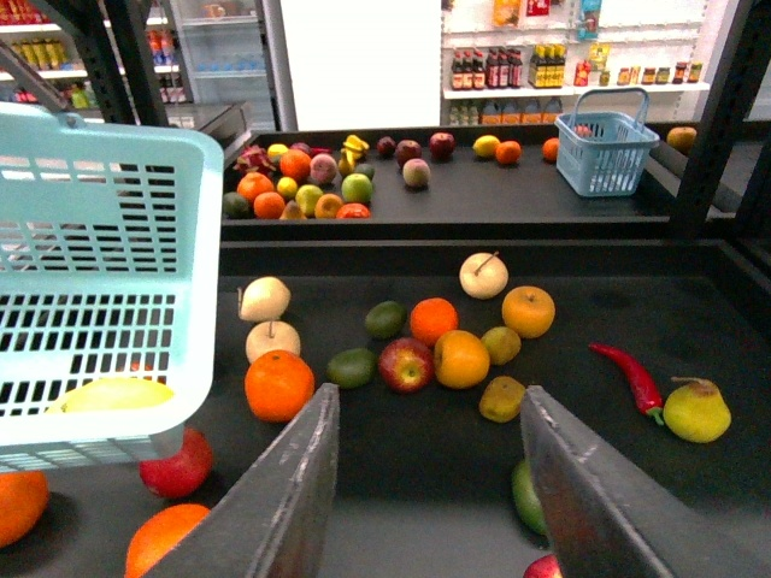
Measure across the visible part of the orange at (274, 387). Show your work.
Actual size ≈ 9.5 cm
Endpoints: (252, 410), (302, 360)
Size in the image = √((302 − 252)² + (410 − 360)²) = 71 px
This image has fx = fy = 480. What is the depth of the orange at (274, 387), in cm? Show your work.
Depth = focal length × actual size ÷ size in the image = 480 × 9.5 ÷ 71 = 64.2 cm
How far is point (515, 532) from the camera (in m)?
0.533
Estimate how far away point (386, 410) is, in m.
0.692
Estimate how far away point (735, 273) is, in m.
0.902
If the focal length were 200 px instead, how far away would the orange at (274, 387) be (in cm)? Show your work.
Depth = focal length × actual size ÷ size in the image = 200 × 9.5 ÷ 71 = 26.8 cm
